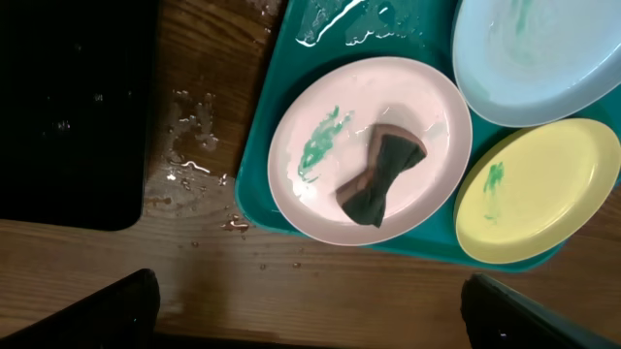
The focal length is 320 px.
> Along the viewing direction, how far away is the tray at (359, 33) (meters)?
0.242 m.
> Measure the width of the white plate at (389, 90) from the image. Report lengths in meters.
0.185 m.
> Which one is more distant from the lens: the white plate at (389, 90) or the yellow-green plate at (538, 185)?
The yellow-green plate.
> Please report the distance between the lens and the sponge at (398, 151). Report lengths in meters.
0.269 m.
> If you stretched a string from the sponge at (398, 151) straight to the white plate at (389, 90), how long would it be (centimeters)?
5.2 cm.
